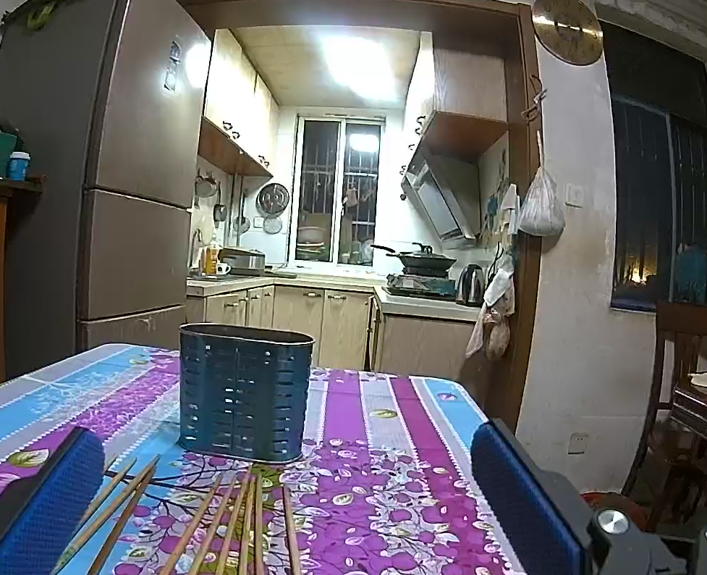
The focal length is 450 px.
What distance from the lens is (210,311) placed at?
2014 mm

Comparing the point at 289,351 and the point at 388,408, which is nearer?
the point at 289,351

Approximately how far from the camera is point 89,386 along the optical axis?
60.7 cm

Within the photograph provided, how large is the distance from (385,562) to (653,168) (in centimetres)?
207.0

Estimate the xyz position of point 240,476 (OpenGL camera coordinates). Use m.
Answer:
(-0.113, -0.197, -0.422)

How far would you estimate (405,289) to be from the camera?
247.4 centimetres

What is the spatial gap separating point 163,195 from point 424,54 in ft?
5.401

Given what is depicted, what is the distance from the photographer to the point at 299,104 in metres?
3.706

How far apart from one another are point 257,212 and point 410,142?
1601 millimetres

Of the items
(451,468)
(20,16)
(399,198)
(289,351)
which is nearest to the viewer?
(289,351)

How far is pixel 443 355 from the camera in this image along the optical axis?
1.909 meters

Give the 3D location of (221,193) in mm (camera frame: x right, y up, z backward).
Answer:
(-1067, 777, -3471)

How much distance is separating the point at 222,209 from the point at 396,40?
77.25 inches

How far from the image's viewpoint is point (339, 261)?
12.912ft

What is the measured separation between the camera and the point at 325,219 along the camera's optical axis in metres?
3.926

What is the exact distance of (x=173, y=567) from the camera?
10.09 inches

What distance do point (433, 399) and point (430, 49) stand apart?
178.4cm

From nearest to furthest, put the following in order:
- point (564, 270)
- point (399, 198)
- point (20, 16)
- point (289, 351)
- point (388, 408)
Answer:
point (289, 351), point (388, 408), point (20, 16), point (564, 270), point (399, 198)

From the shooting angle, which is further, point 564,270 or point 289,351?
point 564,270

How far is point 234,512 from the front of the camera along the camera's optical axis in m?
0.345

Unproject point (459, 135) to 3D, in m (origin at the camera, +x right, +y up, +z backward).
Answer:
(0.566, 0.784, -2.182)

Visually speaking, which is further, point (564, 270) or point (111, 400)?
point (564, 270)

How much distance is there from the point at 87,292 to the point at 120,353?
0.905 ft
